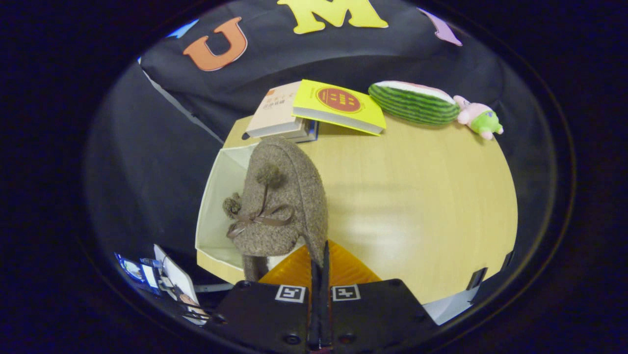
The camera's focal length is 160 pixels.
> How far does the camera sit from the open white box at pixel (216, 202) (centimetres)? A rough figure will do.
33 centimetres
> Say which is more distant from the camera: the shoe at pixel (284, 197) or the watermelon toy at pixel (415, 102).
the watermelon toy
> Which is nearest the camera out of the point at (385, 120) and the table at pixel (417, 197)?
the table at pixel (417, 197)
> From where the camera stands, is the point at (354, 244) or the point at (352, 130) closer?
the point at (354, 244)
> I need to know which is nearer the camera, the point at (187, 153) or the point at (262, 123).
the point at (262, 123)
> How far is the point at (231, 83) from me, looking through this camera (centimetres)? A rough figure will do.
52 centimetres
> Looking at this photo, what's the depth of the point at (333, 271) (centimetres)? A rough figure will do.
9 centimetres
